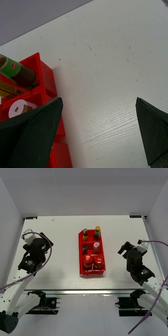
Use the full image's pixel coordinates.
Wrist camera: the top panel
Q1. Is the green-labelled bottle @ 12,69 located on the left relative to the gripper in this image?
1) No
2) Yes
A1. 2) Yes

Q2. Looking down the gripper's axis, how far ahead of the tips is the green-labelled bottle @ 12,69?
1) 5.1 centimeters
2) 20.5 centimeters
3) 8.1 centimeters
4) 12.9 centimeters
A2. 4) 12.9 centimeters

